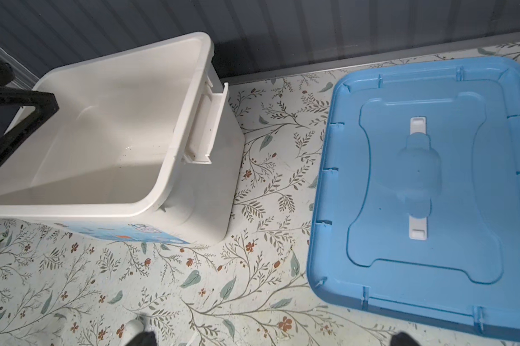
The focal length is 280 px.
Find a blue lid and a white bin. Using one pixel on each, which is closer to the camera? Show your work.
Blue lid: at (436, 237), depth ≈ 32.1 cm
White bin: at (128, 168), depth ≈ 55.2 cm
Depths: 32.1 < 55.2
Answer: blue lid
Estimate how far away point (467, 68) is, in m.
0.398
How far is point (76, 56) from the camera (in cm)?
64.4
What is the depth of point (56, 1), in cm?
52.6
